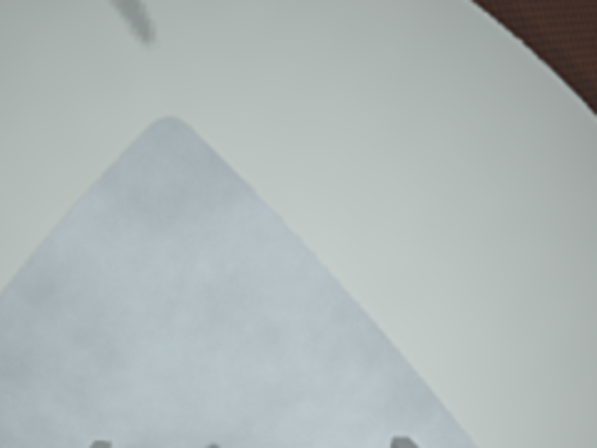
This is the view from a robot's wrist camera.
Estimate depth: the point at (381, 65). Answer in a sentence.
The range from the camera to the point at (381, 65) is 207 mm.
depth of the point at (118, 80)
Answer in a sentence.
Measured from the camera, the point at (118, 80) is 187 mm away.
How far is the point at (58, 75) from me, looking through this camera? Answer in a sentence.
The point at (58, 75) appears at a camera distance of 181 mm.
